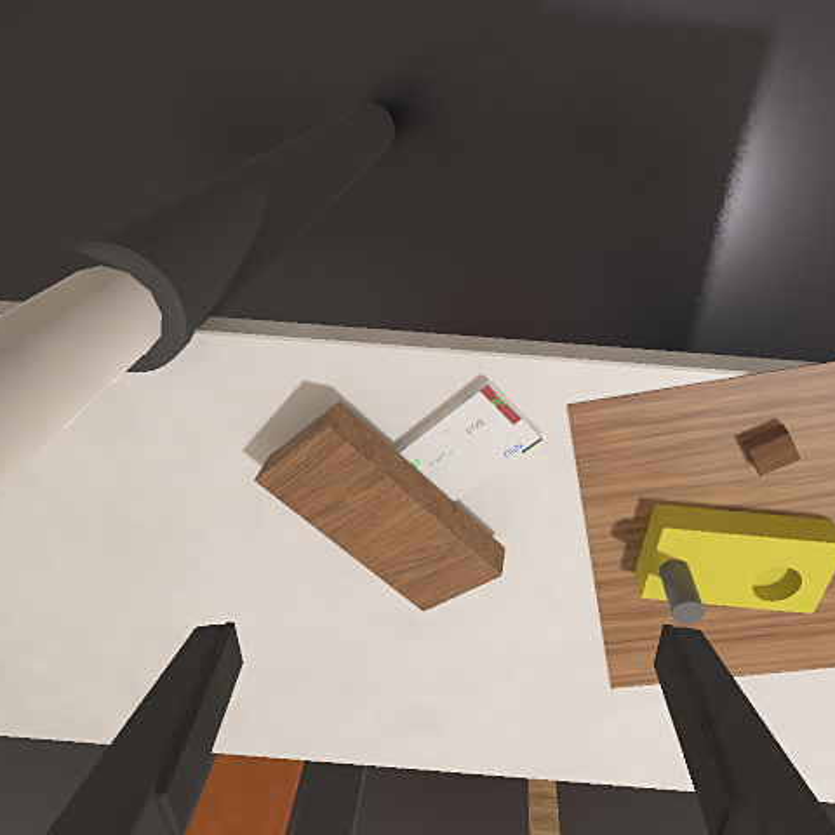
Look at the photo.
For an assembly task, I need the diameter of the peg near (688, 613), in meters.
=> roughly 0.023 meters
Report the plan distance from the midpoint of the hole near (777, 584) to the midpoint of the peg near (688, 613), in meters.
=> roughly 0.082 meters
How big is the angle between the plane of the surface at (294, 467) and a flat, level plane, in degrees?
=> roughly 9 deg
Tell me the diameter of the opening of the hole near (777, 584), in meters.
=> roughly 0.037 meters
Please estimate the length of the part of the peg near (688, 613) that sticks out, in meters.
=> roughly 0.043 meters
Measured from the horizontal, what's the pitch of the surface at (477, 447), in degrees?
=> roughly 0 deg
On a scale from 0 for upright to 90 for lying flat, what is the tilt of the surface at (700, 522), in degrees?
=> roughly 2 deg
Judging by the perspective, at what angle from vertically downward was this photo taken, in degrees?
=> roughly 32 deg
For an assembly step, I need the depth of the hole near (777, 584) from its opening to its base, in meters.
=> roughly 0.014 meters
